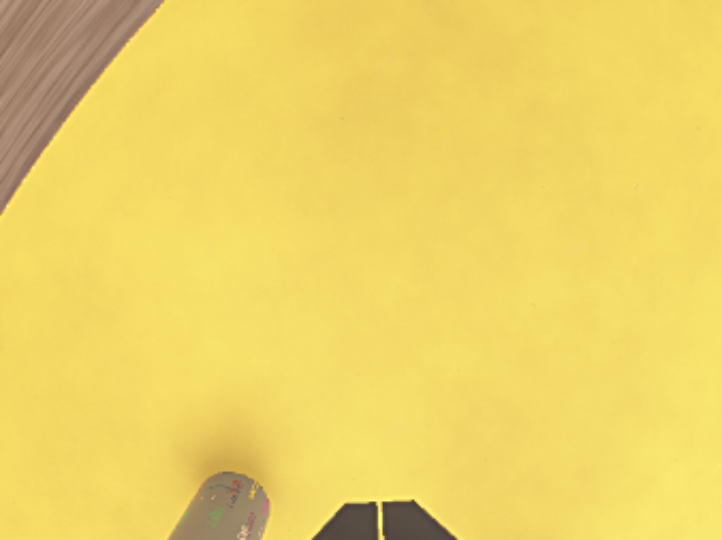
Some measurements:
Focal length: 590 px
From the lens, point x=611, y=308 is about 35.3 centimeters away.
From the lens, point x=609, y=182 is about 34.4 centimeters away.
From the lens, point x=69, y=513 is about 39.0 centimeters away.
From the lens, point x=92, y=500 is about 38.7 centimeters away.
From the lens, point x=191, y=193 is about 35.6 centimeters away.
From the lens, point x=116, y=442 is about 38.0 centimeters away.
